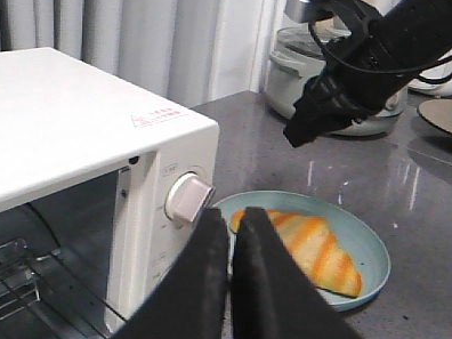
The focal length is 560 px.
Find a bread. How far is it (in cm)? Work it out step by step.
Pixel: (308, 237)
Opposite edges: (291, 212), (347, 295)
Size in the image = √((347 - 291)² + (295 - 212)²) = 100 px
True size ≈ 10.8 cm
Depth = focal length × true size / size in the image = 560 × 10.8 / 100 = 60.5 cm
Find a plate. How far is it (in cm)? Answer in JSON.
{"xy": [360, 240], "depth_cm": 62.4}
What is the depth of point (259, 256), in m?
0.090
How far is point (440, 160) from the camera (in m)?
0.873
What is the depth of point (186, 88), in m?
1.016
